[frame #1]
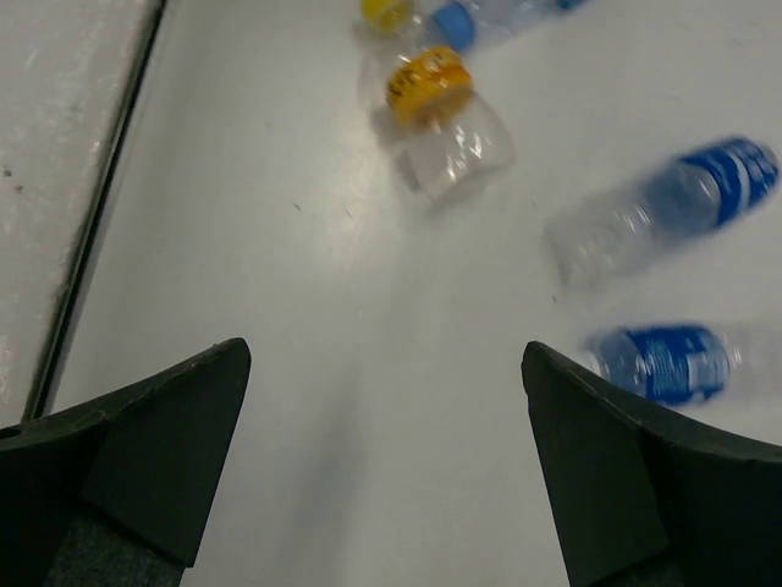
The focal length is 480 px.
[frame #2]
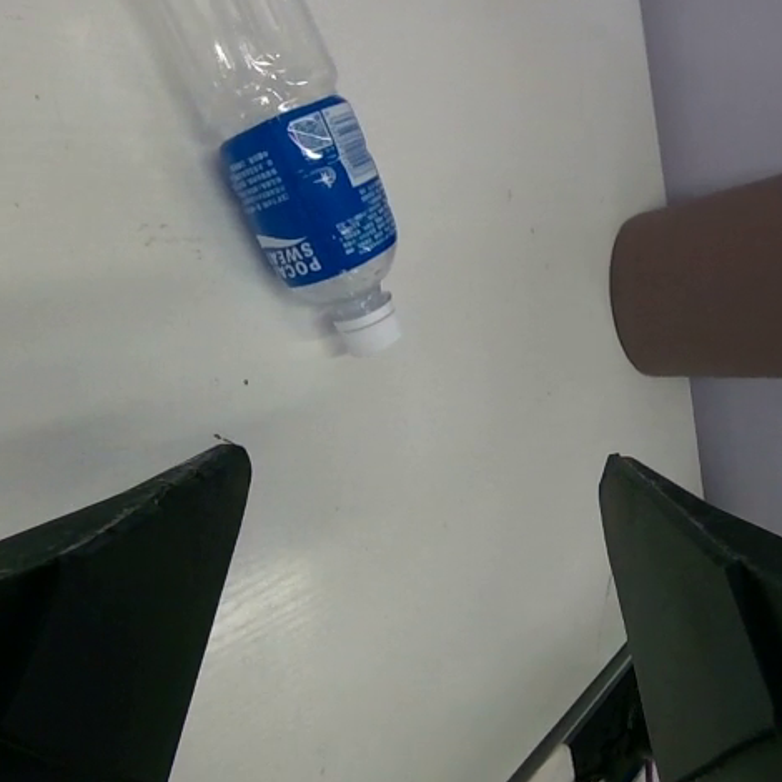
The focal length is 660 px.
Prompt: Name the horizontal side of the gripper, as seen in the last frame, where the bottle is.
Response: Left.

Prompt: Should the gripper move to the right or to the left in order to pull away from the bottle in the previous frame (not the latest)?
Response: Left.

